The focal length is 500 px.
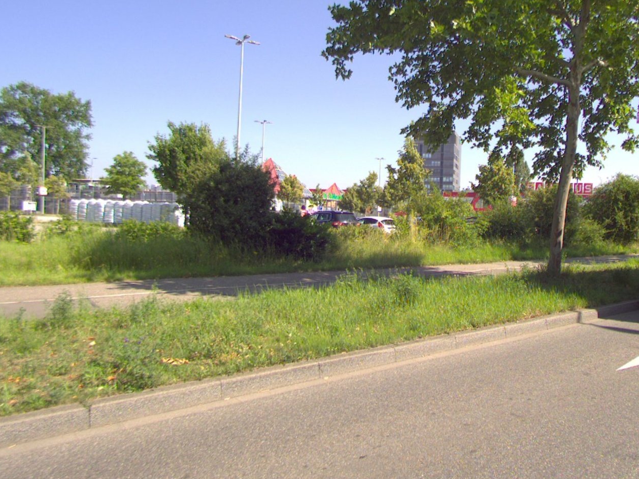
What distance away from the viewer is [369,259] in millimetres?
15771

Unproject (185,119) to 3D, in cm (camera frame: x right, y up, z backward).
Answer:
(-916, 799, -3574)

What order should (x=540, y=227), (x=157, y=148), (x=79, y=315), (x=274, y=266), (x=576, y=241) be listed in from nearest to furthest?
1. (x=79, y=315)
2. (x=274, y=266)
3. (x=540, y=227)
4. (x=576, y=241)
5. (x=157, y=148)

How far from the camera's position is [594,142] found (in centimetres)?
1230

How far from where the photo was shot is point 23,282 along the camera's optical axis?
423 inches

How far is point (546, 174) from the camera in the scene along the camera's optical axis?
42.9 feet

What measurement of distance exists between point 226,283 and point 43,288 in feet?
11.3

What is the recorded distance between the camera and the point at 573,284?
8667 millimetres

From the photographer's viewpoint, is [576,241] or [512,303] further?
[576,241]

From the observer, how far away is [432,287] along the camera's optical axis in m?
8.23

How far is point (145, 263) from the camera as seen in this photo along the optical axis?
1308 centimetres

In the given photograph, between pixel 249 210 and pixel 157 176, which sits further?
pixel 157 176

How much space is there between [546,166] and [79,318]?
455 inches

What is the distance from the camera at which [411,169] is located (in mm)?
27941

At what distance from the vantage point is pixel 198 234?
14189 mm

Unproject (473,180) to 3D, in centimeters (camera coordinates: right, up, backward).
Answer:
(1057, 390, -3356)

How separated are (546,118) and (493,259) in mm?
7006

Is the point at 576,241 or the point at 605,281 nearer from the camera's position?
the point at 605,281

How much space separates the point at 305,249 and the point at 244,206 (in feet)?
7.54

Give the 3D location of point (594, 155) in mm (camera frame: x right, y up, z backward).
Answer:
(7052, 2076, -12227)

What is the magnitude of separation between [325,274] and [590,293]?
6702 mm

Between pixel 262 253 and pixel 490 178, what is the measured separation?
22.3m

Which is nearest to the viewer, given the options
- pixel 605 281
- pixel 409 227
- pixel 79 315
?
pixel 79 315
